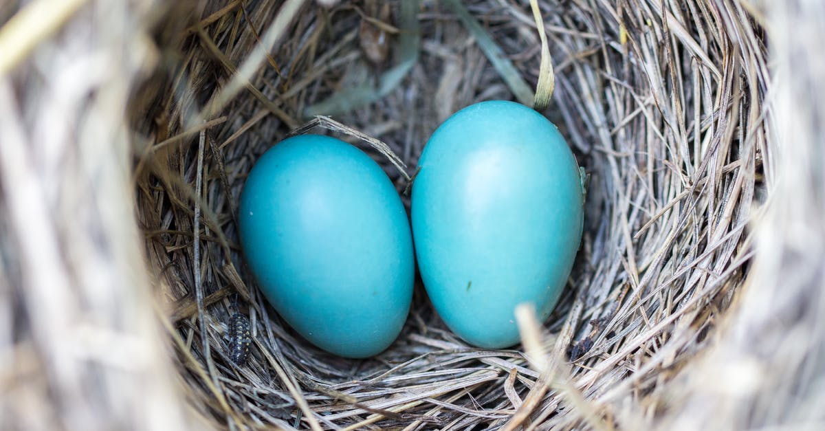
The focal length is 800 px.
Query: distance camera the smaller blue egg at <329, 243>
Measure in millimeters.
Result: 91 mm
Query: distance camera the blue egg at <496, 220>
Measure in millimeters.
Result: 90 mm
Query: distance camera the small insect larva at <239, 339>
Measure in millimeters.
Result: 96 mm
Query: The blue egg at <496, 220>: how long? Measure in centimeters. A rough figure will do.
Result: 3 cm
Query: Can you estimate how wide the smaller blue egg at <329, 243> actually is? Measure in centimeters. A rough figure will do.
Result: 2 cm
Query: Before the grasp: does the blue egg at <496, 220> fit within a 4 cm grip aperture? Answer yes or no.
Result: Yes
